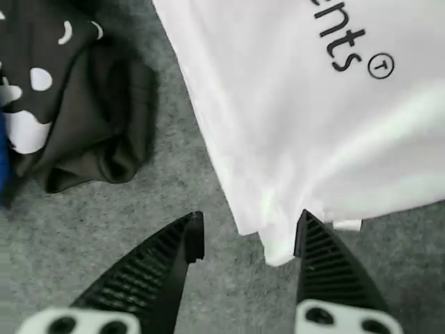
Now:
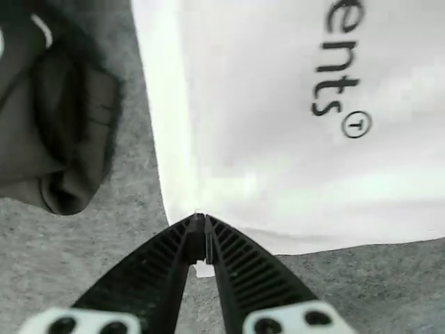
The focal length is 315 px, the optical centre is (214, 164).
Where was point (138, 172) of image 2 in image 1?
[175, 151]
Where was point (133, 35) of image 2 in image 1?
[159, 35]
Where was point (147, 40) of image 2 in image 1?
[168, 36]
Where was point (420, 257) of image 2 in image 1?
out of view
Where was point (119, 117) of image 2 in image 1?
[156, 102]
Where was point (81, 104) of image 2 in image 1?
[126, 87]
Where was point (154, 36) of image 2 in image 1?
[173, 32]
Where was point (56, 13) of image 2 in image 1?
[111, 32]
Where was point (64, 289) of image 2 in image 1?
hidden
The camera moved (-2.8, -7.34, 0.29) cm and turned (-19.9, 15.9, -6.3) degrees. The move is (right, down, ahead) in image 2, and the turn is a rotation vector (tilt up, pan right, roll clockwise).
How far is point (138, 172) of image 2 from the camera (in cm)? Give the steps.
Match in image 1: (175, 151)
Lens distortion: small
With the camera's turn undone = (175, 151) rotated by (19.9, -15.9, 6.3) degrees = (81, 18)
Disparity in y = 18 - 172 = -154 px
Pixels from centre = 18 - 164 = -146 px
Depth = (focal length * move down - pixels from centre * move ahead) / disparity = (315 * (-7.34) - (-146) * 0.29) / (-154) = (-2312.1 - (-42.34)) / (-154) = -2269.76 / (-154) = 14.7 cm
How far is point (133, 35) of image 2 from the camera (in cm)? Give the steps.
Match in image 1: (159, 35)
Lens distortion: small
With the camera's turn undone = (159, 35) rotated by (19.9, -15.9, 6.3) degrees = (60, -160)
Disparity in y = -160 - 35 = -195 px
Pixels from centre = -160 - 164 = -324 px
Depth = (focal length * move down - pixels from centre * move ahead) / disparity = (315 * (-7.34) - (-324) * 0.29) / (-195) = (-2312.1 - (-93.96)) / (-195) = -2218.14 / (-195) = 11.4 cm
